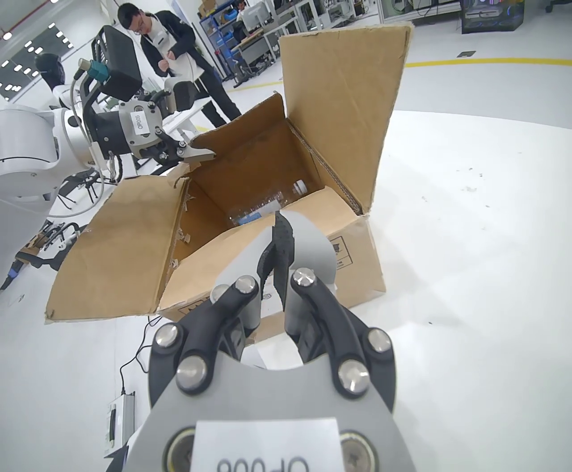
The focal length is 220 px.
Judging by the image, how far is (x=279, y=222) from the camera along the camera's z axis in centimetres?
11.5

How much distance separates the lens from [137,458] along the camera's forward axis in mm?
43

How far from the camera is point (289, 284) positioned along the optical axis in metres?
0.084

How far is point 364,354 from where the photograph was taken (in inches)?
2.59

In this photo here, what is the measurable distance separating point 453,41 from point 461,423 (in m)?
2.999

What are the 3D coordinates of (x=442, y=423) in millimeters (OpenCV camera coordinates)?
(157, 183, 183)

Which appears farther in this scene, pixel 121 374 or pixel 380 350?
pixel 121 374

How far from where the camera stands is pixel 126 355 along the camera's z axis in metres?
1.254

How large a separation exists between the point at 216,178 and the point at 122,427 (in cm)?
129.2

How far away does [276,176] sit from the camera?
39.8 cm

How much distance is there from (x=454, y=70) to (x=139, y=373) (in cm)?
301.9

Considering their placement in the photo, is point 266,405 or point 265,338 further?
point 265,338

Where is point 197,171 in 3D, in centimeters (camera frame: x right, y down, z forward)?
(-13.9, -10.1, 36.9)

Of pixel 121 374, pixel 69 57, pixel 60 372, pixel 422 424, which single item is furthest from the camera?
pixel 69 57

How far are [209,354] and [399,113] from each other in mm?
613

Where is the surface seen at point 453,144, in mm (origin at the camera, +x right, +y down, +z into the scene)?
(320, -155, 367)

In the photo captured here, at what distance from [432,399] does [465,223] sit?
22.3 centimetres

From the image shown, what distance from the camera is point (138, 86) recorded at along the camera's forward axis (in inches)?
8.50

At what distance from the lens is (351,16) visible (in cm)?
389.1

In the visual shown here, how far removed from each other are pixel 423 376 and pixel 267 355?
0.177 meters

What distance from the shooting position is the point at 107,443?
36.14 inches

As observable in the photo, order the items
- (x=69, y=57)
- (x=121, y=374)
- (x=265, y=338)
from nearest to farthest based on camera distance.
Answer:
(x=265, y=338), (x=121, y=374), (x=69, y=57)

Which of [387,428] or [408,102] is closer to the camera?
[387,428]
